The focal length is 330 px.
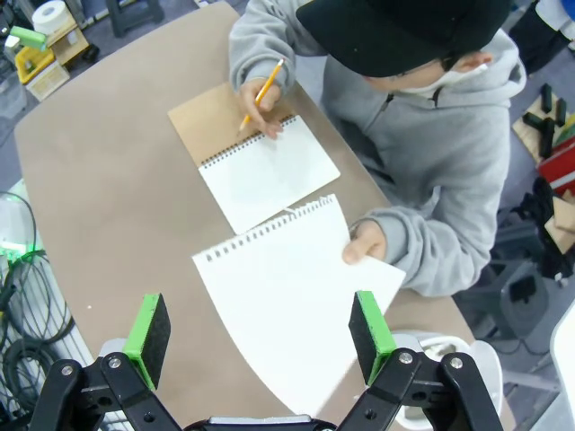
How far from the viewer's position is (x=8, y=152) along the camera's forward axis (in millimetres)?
1386

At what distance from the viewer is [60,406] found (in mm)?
68

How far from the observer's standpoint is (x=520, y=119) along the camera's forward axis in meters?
1.659

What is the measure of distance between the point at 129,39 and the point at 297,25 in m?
1.594

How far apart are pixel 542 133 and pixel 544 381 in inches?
65.55

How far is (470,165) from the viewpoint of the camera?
17.73 inches

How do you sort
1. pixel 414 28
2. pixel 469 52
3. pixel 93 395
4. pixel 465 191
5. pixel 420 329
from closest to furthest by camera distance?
pixel 93 395 → pixel 414 28 → pixel 469 52 → pixel 465 191 → pixel 420 329

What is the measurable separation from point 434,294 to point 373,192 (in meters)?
0.206

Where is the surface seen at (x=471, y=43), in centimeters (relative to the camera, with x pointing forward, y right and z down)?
(23.3, 16.7, -16.2)

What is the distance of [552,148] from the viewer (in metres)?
1.568

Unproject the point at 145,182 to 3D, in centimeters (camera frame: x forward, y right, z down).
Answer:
(54.6, -25.4, -7.0)

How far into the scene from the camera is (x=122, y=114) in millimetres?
574

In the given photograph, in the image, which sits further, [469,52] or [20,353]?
[20,353]

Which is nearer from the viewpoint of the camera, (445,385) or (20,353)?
(445,385)

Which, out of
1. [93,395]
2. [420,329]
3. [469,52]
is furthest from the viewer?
[420,329]

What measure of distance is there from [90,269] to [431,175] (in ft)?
2.081

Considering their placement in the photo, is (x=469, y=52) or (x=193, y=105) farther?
(x=193, y=105)

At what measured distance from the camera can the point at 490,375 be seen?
11.90 inches

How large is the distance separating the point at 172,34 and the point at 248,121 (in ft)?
1.013

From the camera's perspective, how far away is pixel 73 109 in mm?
571

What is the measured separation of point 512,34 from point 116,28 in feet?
7.171

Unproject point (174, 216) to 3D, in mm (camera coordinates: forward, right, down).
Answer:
(535, -193, -9)

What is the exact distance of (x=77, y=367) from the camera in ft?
0.281
